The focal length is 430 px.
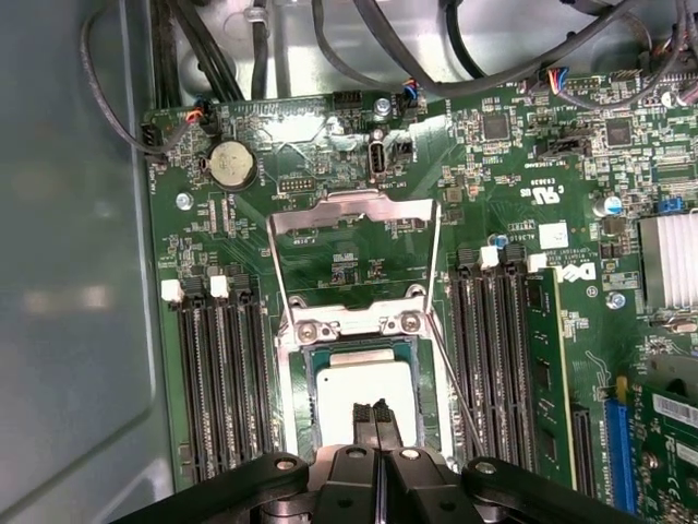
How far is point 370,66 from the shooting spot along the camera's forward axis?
0.212 meters

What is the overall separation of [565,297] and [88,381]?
0.649 feet

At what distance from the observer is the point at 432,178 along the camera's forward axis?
0.199 metres

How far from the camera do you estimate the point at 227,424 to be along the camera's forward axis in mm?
195

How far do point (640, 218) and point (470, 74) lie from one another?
10.4 centimetres

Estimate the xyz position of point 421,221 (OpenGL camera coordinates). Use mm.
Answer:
(34, 22, -194)

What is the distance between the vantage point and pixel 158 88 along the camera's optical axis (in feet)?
0.691

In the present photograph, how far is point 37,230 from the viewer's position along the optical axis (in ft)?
0.405

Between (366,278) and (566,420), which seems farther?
(366,278)

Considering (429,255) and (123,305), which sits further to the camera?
(429,255)

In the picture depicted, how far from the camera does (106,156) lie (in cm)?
16.6

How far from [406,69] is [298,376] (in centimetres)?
13.6

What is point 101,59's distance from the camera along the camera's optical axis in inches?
6.59

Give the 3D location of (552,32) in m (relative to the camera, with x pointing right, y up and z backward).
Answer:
(0.103, 0.119, -0.213)

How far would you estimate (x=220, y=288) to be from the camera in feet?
0.589

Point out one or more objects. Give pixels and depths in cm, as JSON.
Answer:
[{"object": "cover", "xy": [354, 211], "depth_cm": 19.2}, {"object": "cpu", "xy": [343, 383], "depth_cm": 18.9}]

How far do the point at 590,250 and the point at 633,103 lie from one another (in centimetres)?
7.2
